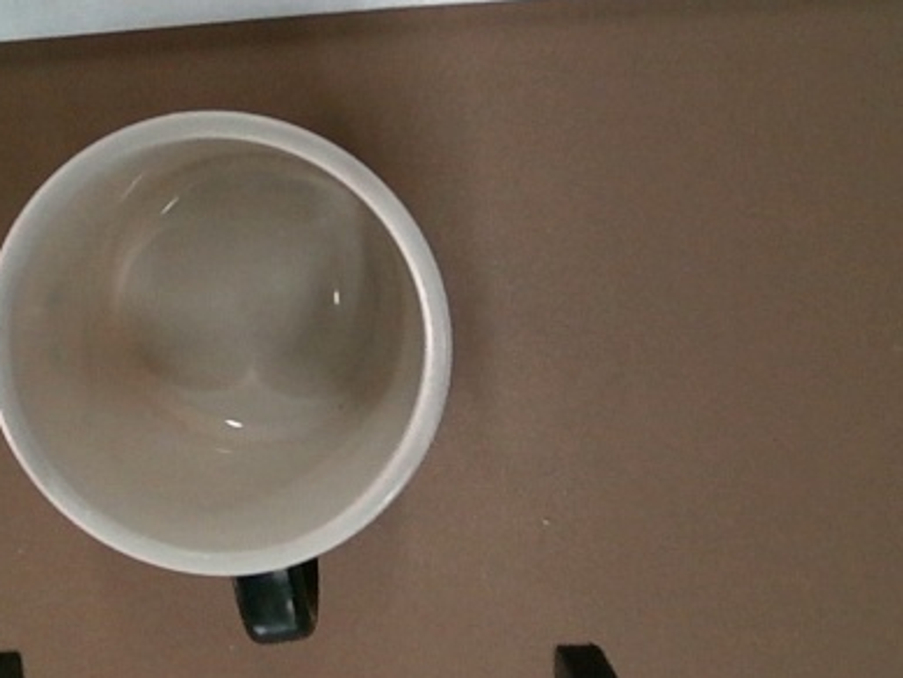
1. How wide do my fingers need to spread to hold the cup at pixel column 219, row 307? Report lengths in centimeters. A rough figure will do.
10 centimeters.
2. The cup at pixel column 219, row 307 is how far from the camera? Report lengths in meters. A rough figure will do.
0.27 meters.
